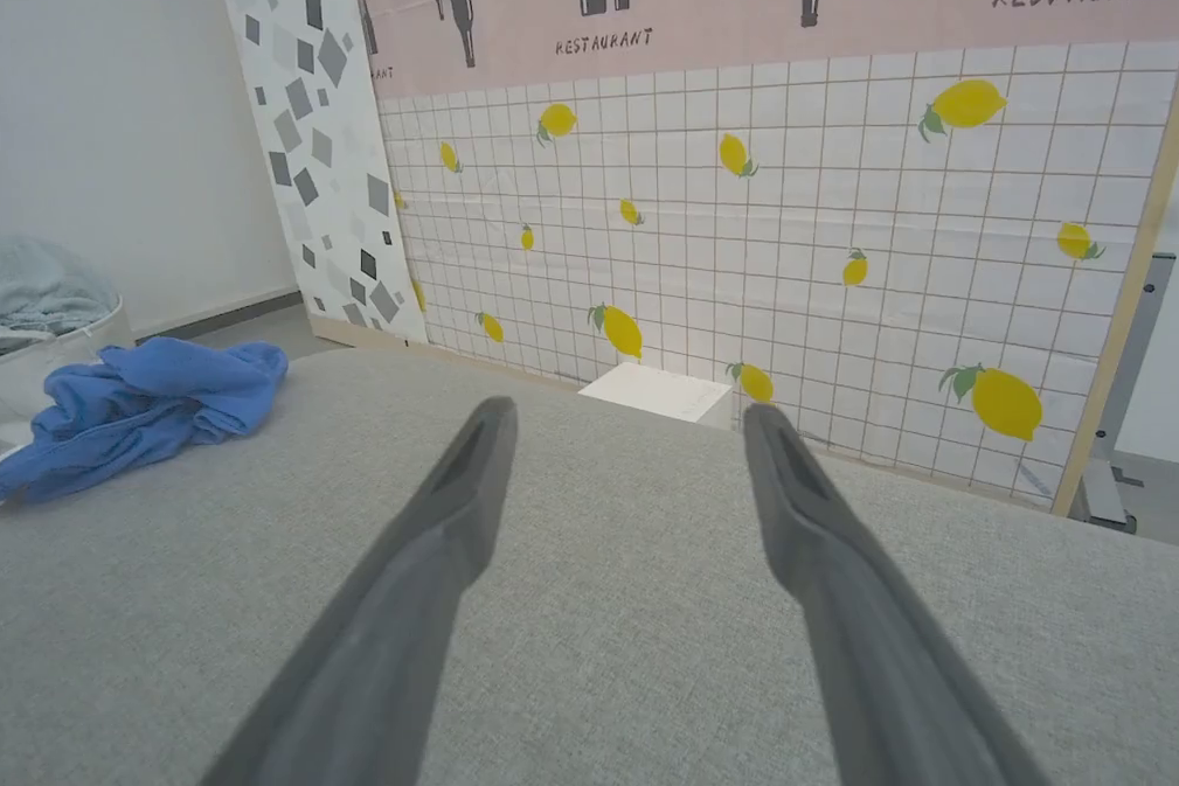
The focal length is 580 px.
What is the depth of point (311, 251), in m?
1.578
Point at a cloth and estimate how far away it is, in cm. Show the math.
Position in the image: (174, 393)
Edges: (110, 347), (148, 463)
Span in pixels = √((148 - 110)² + (463 - 347)²) = 122 px
Physical span ≈ 8.6 cm
Depth = focal length × physical span / span in pixels = 580 × 8.6 / 122 = 40.9 cm
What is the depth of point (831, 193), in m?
0.765
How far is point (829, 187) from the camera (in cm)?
76.4
